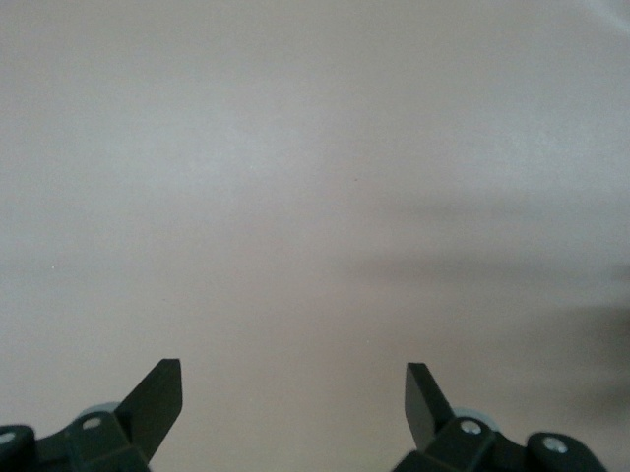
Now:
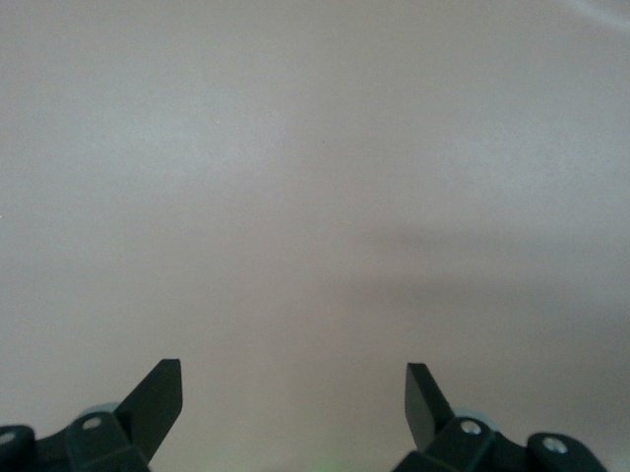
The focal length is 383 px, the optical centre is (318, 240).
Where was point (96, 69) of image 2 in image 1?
[132, 124]
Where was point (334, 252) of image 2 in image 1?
[370, 289]
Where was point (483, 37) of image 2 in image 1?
[516, 64]
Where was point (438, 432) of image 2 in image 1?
on the gripper
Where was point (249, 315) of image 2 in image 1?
[289, 353]
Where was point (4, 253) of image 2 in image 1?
[57, 303]
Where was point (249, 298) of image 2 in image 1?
[289, 337]
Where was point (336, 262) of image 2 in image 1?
[373, 298]
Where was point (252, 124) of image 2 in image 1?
[283, 167]
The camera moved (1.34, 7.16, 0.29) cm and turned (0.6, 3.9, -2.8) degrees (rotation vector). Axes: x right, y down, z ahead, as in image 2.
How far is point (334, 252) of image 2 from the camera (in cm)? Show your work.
In image 1: (370, 289)
Lens distortion: small
Corrected for the turn = (370, 289) rotated by (-0.6, -3.9, 2.8) degrees = (341, 295)
Disparity in y = 295 − 252 = 43 px
Pixels from centre = 295 − 240 = 55 px
Depth = (focal length × move down − pixels from centre × move ahead) ÷ disparity = (383 × 7.16 − 55 × 0.29) ÷ 43 = (2742.28 − 15.95) ÷ 43 = 2726.33 ÷ 43 = 63.4 cm
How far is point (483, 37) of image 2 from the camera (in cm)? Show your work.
In image 1: (516, 64)
Lens distortion: small
Corrected for the turn = (516, 64) rotated by (-0.6, -3.9, 2.8) degrees = (491, 83)
Disparity in y = 83 − 37 = 46 px
Pixels from centre = 83 − 240 = -157 px
Depth = (focal length × move down − pixels from centre × move ahead) ÷ disparity = (383 × 7.16 − (-157) × 0.29) ÷ 46 = (2742.28 − (-45.53)) ÷ 46 = 2787.81 ÷ 46 = 60.6 cm
